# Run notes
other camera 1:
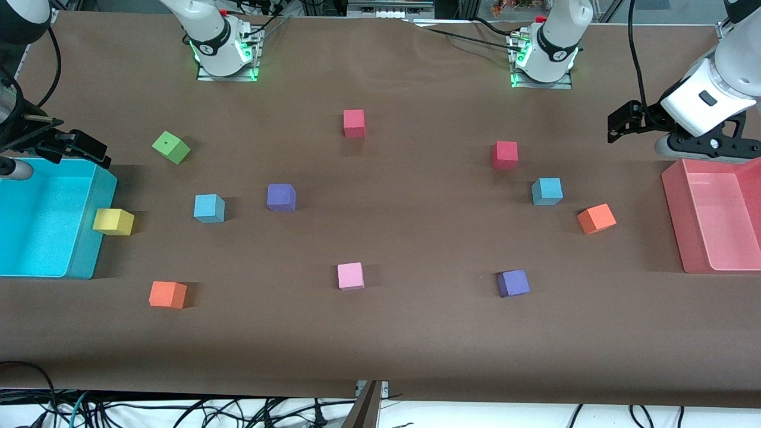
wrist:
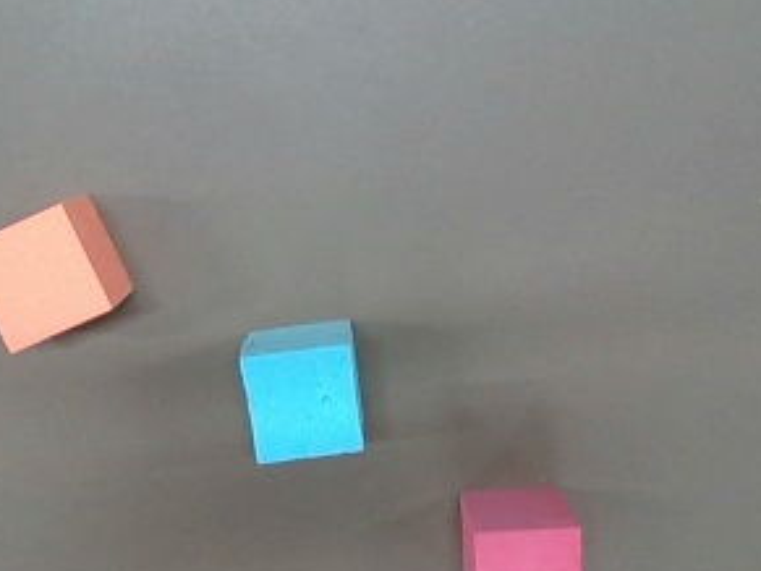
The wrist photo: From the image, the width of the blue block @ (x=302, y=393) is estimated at 59 millimetres.
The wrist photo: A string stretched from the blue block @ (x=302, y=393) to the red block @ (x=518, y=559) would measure 151 millimetres.
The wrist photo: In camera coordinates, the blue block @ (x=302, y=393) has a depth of 524 millimetres.
